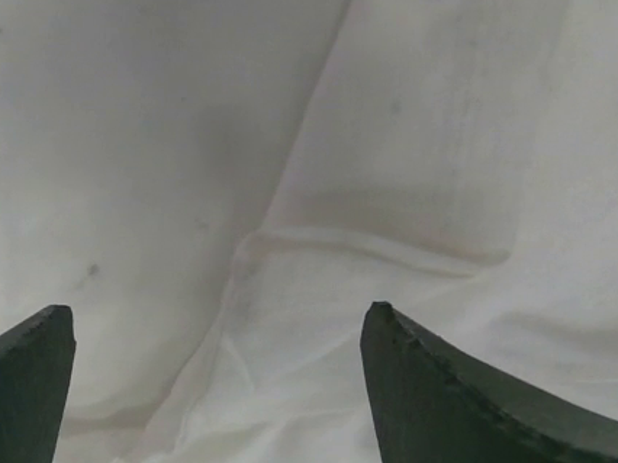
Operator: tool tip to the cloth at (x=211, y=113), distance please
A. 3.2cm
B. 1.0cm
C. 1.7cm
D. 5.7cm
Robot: D. 5.7cm
